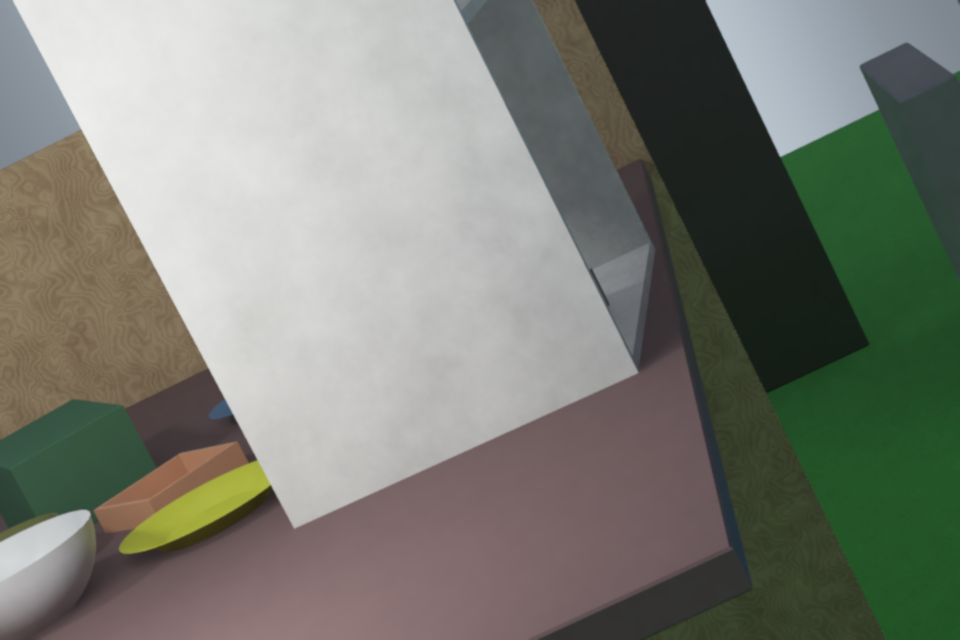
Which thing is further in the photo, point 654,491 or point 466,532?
point 466,532

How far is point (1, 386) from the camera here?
3000 mm

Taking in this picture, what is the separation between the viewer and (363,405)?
6.340 ft

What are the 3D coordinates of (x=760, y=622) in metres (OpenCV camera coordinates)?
(0.353, 0.380, 3.034)

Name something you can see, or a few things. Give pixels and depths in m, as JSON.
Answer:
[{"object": "box", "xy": [70, 461], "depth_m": 2.383}]

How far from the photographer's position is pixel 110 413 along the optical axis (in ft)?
7.867

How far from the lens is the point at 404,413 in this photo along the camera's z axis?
193.1cm

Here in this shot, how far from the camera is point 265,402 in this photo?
1.940 m

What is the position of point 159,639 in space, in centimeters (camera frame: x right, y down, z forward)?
(-24.4, 24.3, 183.3)

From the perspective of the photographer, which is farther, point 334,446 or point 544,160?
point 544,160

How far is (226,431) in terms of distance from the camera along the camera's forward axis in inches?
99.20

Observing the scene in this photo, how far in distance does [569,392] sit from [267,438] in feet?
0.814

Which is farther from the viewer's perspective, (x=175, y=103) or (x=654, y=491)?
(x=175, y=103)

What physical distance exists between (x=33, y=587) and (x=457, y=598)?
1.868 ft

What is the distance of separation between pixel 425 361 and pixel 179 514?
37.7 cm

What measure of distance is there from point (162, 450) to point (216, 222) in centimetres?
73.3

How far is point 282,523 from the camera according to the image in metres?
2.001

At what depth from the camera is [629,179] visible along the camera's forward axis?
2.805 metres
